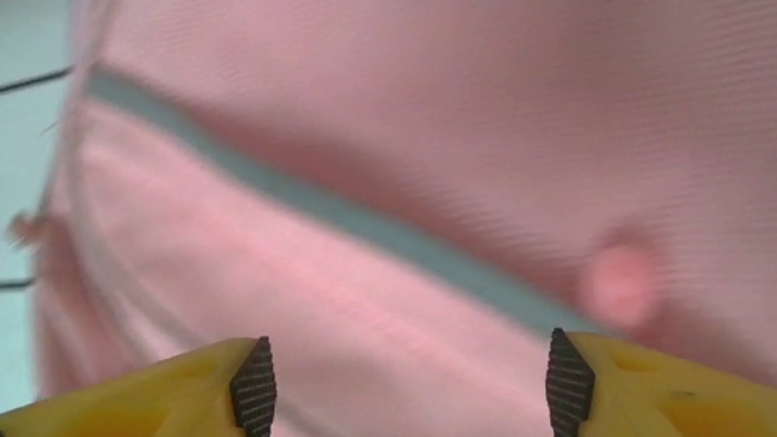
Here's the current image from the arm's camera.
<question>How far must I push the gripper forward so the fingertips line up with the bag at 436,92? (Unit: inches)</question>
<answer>about 2.9 in</answer>
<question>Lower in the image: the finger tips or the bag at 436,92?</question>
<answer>the finger tips</answer>
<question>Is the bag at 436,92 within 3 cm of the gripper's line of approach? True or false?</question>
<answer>true</answer>
